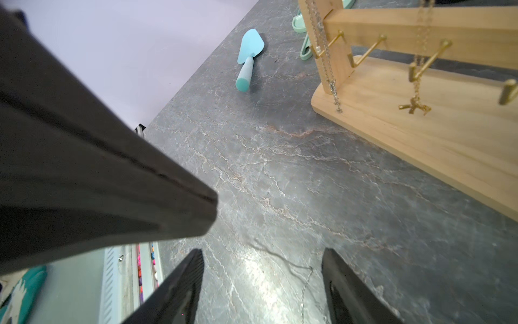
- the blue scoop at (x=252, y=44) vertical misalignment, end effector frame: Up by 12 cm.
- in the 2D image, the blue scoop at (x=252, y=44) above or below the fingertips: Above.
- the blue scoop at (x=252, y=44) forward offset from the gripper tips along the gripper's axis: 42 cm.
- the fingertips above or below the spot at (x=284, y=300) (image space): Above.
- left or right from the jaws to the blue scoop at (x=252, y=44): Left.
